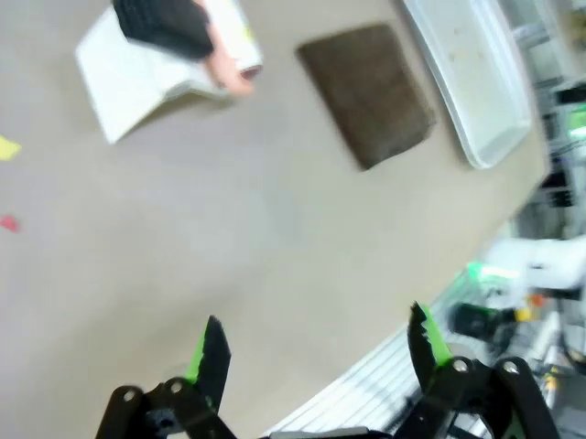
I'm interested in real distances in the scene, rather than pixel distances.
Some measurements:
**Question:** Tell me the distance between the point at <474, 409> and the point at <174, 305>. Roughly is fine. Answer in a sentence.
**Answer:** They're about 27cm apart.

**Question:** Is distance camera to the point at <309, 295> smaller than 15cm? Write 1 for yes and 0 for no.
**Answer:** 0

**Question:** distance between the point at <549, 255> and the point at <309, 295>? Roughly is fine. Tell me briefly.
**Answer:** Looks like 62cm.

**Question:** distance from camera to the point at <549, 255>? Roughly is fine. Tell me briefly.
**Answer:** 61cm, roughly.

